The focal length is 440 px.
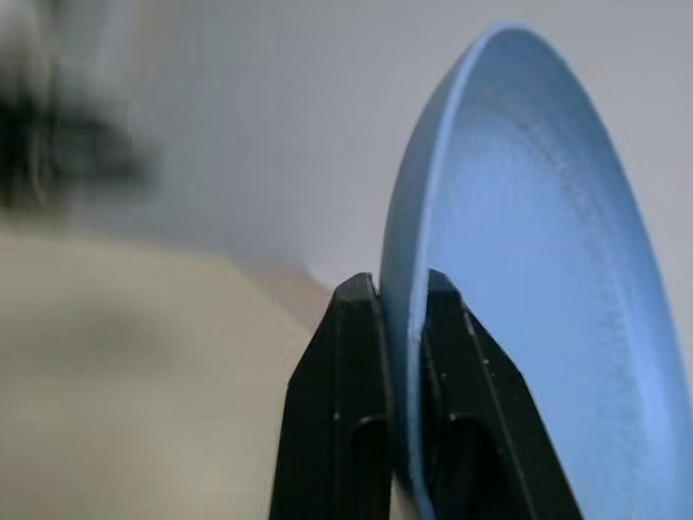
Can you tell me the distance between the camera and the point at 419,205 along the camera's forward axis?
0.074 metres

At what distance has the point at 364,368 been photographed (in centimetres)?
6.3

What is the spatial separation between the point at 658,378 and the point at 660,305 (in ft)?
0.117

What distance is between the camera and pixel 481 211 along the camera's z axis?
0.451 feet

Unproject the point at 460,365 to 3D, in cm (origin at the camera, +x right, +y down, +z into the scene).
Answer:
(1.6, 1.5, 6.4)

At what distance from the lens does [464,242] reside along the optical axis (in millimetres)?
129

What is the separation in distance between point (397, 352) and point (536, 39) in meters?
0.118

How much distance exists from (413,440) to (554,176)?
14.6 centimetres

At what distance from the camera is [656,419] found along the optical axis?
8.10 inches

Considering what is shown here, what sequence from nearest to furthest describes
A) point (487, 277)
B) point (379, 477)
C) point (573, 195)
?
1. point (379, 477)
2. point (487, 277)
3. point (573, 195)

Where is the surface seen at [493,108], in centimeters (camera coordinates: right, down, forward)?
(4.7, -4.8, 14.0)

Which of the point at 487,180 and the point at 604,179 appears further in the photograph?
the point at 604,179

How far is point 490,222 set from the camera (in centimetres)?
14.1

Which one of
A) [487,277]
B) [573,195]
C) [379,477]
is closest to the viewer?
[379,477]

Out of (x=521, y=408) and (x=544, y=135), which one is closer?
(x=521, y=408)

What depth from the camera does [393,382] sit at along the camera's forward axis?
0.068 meters

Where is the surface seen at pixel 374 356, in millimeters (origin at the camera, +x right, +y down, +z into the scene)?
(4, 14, 64)

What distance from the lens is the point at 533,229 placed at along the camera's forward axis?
0.537 ft

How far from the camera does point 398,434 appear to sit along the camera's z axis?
6.5 cm

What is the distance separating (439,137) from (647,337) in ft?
0.646

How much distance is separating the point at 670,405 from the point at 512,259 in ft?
0.442

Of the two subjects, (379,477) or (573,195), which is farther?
(573,195)
